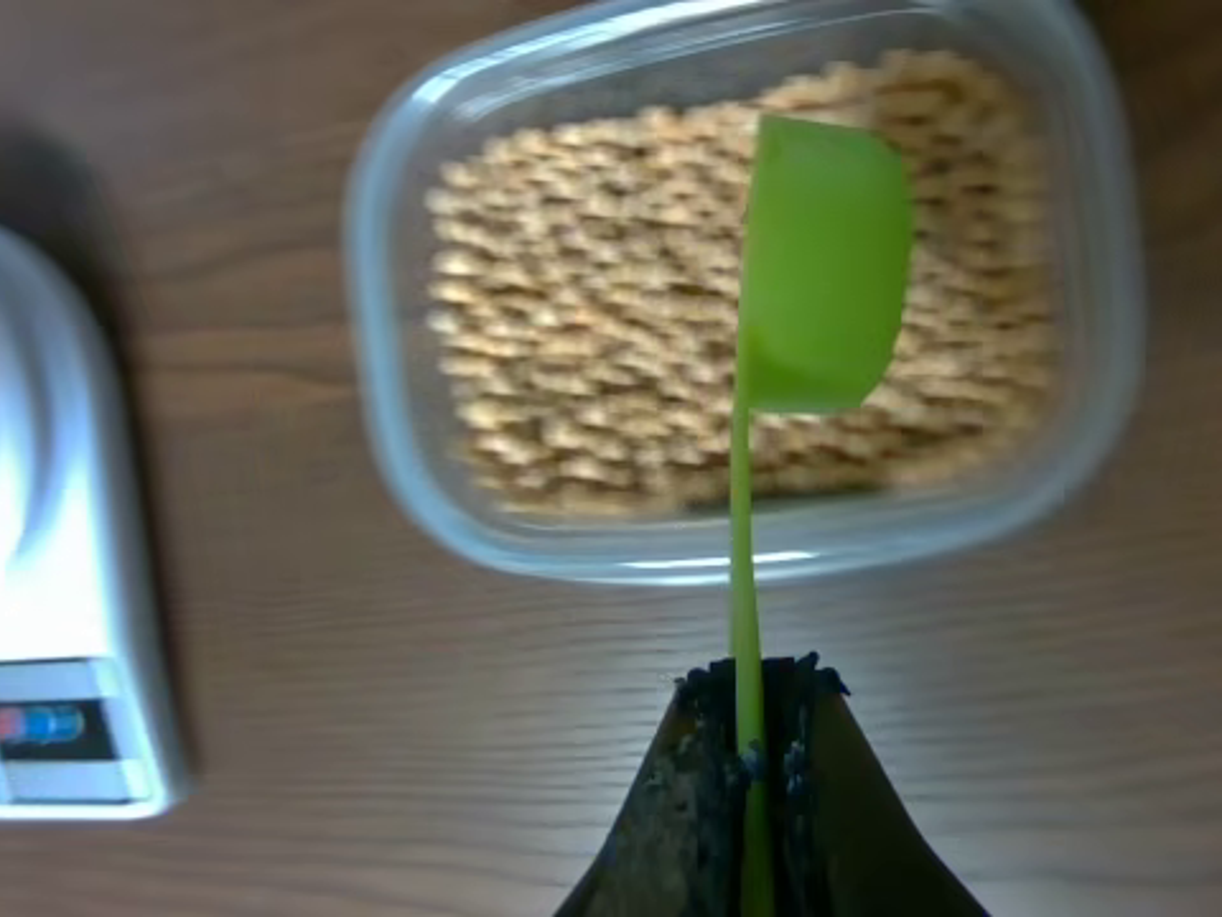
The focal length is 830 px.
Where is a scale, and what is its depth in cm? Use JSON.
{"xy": [52, 737], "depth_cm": 29.0}
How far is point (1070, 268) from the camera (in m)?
0.16
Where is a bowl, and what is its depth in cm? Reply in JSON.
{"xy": [622, 54], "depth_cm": 17.4}
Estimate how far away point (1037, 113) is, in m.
0.16
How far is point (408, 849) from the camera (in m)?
0.28
